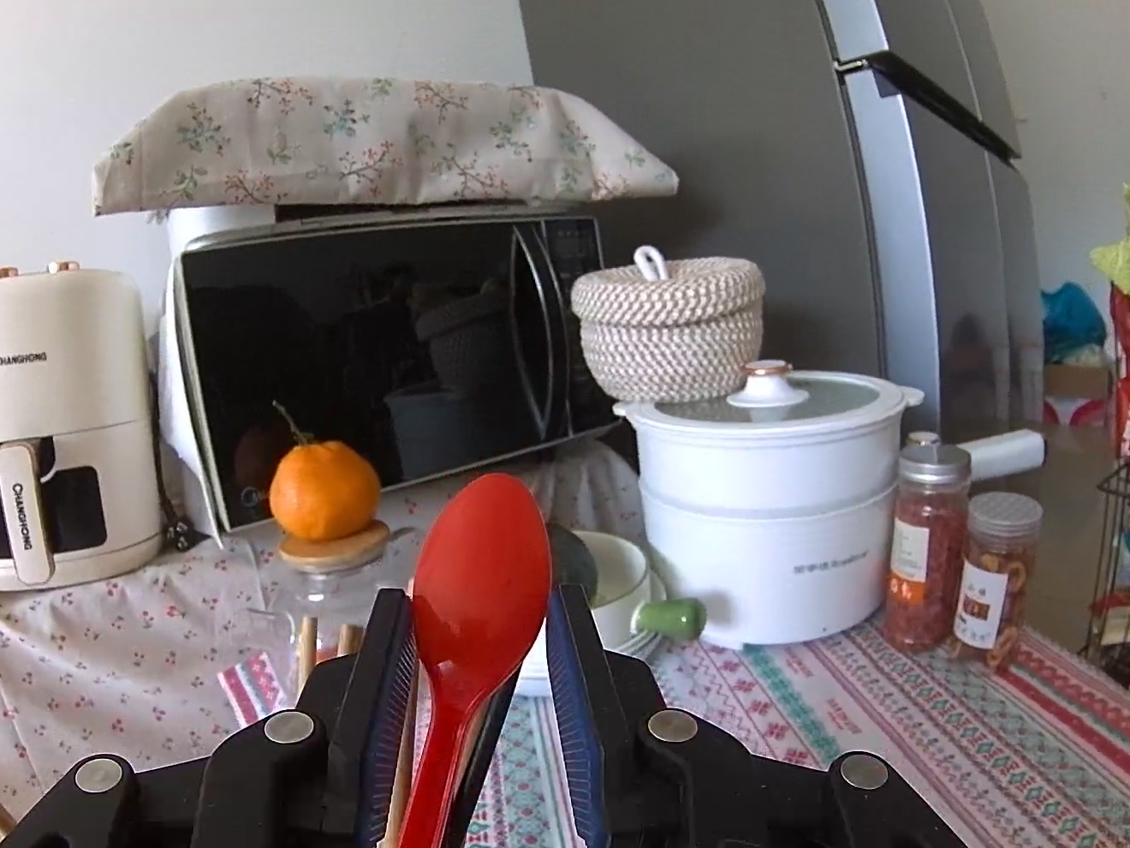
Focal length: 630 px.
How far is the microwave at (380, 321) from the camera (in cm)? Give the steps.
Real span: about 26.3 cm
Endpoints: (353, 215), (422, 479)
Span in the image = sqrt((422 - 353)^2 + (479 - 215)^2) = 273 px
Distance = focal length * real span / span in the image = 630 * 26.3 / 273 = 60.7 cm
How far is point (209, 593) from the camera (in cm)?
54.9
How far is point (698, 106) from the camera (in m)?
0.72
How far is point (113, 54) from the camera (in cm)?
66.2
